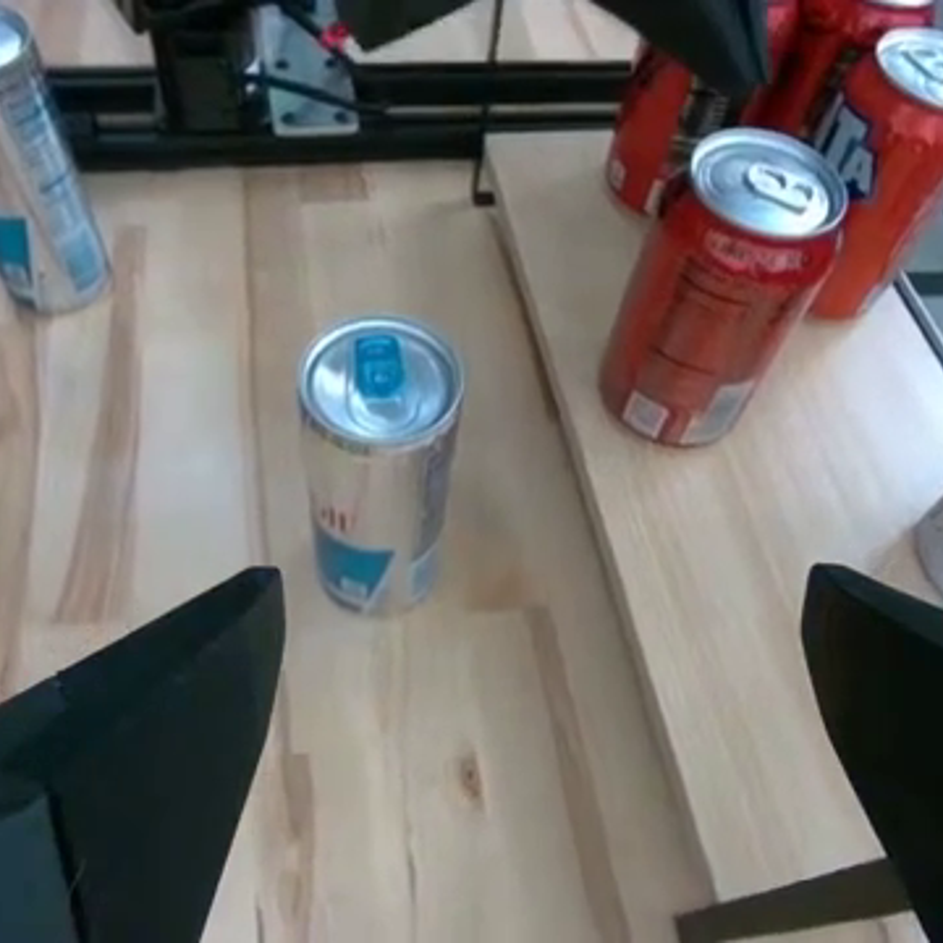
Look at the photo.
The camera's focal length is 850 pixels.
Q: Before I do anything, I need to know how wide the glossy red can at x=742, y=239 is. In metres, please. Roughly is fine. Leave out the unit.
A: 0.06
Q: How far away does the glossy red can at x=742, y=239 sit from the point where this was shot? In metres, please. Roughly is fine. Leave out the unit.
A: 0.28
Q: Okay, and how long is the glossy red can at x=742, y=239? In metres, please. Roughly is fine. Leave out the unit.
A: 0.13
